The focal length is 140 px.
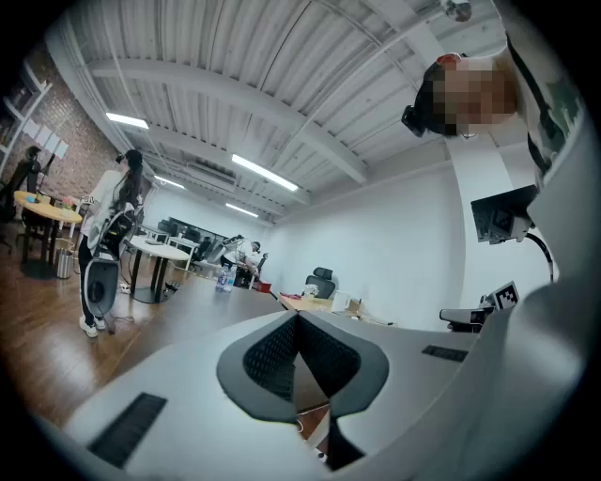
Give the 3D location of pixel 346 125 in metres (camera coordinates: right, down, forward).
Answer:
(0.665, -1.552, 1.588)

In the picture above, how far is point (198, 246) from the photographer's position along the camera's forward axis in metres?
3.873

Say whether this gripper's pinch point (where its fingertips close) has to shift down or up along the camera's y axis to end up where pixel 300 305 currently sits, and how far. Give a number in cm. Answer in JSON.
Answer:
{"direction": "down", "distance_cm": 62.0}

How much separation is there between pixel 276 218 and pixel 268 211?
1.433ft

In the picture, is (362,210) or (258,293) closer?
(258,293)

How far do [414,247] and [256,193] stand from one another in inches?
180.72

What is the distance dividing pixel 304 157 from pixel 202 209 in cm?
401.7

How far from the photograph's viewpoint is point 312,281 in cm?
229.4

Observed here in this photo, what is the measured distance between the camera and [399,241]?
4.994ft

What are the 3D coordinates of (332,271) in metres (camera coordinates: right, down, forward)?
(0.587, 0.561, 2.348)

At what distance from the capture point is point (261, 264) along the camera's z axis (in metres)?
3.983

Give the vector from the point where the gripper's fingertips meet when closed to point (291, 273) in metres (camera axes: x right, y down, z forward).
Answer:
(-0.183, 0.845, 3.393)

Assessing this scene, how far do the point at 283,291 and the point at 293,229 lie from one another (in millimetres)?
1798

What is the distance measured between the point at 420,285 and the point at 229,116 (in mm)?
3490

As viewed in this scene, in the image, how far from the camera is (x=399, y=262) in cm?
144.7

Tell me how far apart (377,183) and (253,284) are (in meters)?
3.440

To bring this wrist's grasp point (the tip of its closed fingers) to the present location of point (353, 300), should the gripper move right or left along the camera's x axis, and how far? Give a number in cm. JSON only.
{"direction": "right", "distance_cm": 66.4}

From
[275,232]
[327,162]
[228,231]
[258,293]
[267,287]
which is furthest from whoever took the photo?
[275,232]

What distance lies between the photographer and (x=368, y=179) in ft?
7.059

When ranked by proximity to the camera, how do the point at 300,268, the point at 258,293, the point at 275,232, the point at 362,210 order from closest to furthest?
the point at 258,293 < the point at 362,210 < the point at 300,268 < the point at 275,232

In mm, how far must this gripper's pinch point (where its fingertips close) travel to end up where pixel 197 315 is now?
749

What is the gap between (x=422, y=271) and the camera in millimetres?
1194

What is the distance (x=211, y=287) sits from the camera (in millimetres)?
1027

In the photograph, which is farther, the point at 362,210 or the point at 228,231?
the point at 228,231

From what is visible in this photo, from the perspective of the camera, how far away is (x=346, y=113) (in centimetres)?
140.8

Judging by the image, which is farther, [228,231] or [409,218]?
[228,231]

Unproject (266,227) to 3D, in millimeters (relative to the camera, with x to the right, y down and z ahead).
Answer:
(-1292, -419, 5578)
